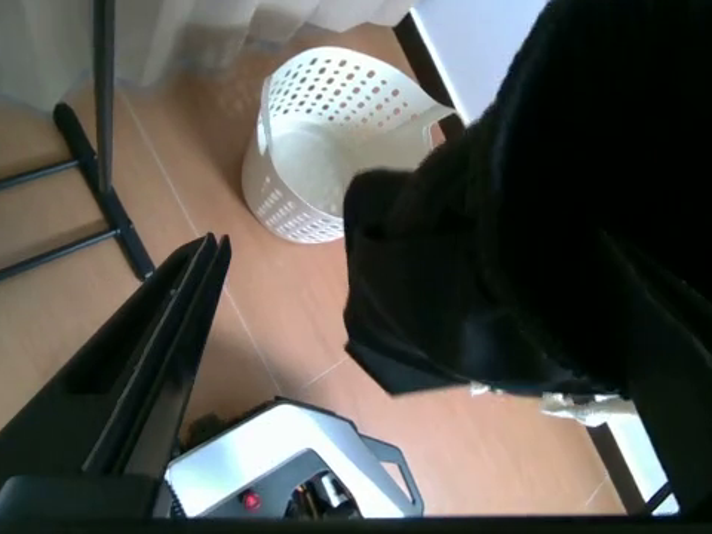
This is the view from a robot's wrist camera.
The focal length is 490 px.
Of the point at column 522, row 490 and the point at column 45, row 152, the one in front from the camera's view is the point at column 45, row 152.
Taking depth into account, the point at column 442, row 491 and the point at column 482, row 487 are 0.4 ft apart.
The point at column 229, row 214 lies at roughly 3.8 ft from the camera.
In this image, the depth of the point at column 482, row 487 is roughly 4.4 ft.
Along the camera's viewing axis, the point at column 442, row 491 is 4.2 ft out.
The scene depth at the point at column 442, row 478 is 4.2 ft.
